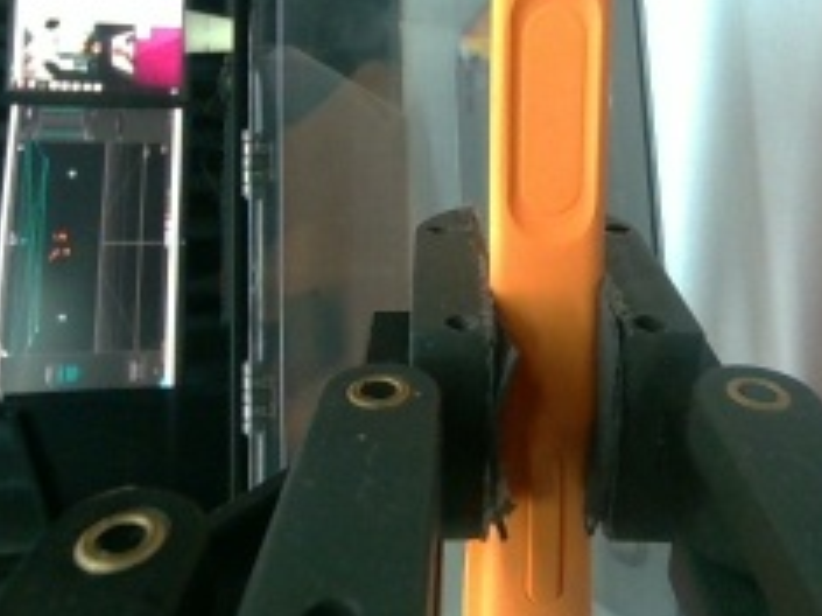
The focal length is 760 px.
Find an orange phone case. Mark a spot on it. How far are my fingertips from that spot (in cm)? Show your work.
Where the fingertips would meet: at (519, 274), depth ≈ 11.4 cm
Orange phone case: at (529, 243), depth ≈ 8.5 cm
Ahead = object depth − fingertip depth = 8.5 − 11.4 = -2.9 cm
Right of the fingertips ≈ -0.1 cm
Down from the fingertips ≈ -0.5 cm
Straight-line distance = √(ahead² + right² + down²) = √((-2.9)² + (-0.1)² + (-0.5)²) = 2.9 cm
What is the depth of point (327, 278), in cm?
17.0
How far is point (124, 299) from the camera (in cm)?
137.7
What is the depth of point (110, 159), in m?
1.421
